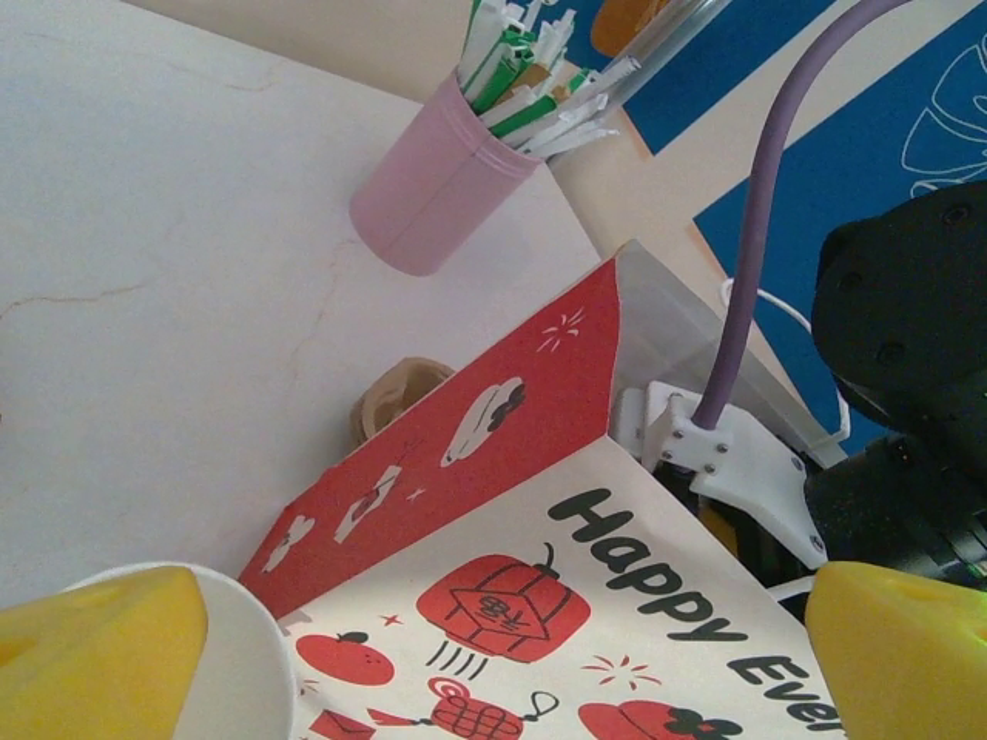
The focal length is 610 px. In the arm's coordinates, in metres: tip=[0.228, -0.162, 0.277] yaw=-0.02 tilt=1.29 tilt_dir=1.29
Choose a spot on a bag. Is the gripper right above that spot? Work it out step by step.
Bag: at (617, 586)
Where the gripper would land: below the picture
Gap right in the picture ≈ 0.075 m
Gap up in the picture ≈ 0.033 m
Picture right, in the arm's axes = (cos(yaw), sin(yaw)) = (cos(-0.02), sin(-0.02)) = (1.000, -0.020)
Picture up, in the arm's axes = (-sin(yaw), cos(yaw)) = (0.020, 1.000)
Move = gap right × picture right + gap up × picture up = 0.075 × (1.000, -0.020) + 0.033 × (0.020, 1.000) = (0.076, 0.032) m
New position = tip + move = (0.228, -0.162) + (0.076, 0.032) = (0.304, -0.130) m
Distance to move = √(0.076² + 0.032²) = 0.082 m
Lined up (within 0.02 m)? 0.082 ≥ 0.02, so no
